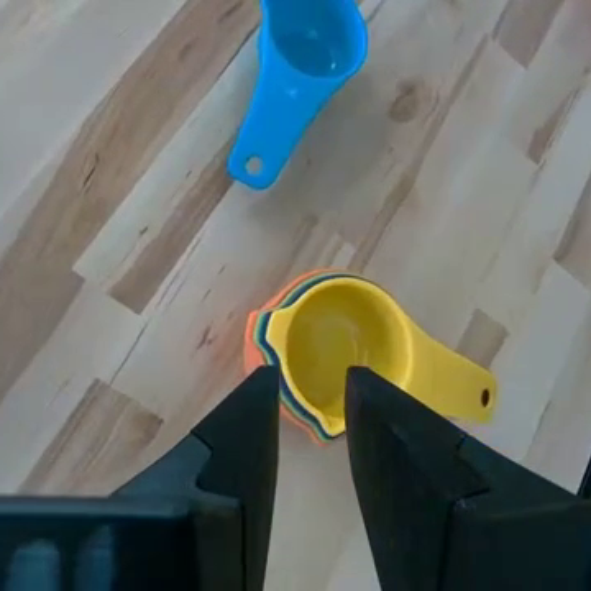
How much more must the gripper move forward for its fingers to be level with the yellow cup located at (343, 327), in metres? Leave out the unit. 0.167
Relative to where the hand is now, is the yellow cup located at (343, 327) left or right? right
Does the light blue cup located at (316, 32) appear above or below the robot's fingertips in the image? above
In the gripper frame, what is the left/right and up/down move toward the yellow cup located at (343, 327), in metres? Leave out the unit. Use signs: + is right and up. (0.029, -0.056)
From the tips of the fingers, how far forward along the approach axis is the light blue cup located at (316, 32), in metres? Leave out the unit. 0.272
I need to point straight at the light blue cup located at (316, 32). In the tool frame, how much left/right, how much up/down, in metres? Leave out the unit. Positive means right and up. (0.018, 0.100)
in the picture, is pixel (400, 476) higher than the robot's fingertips no
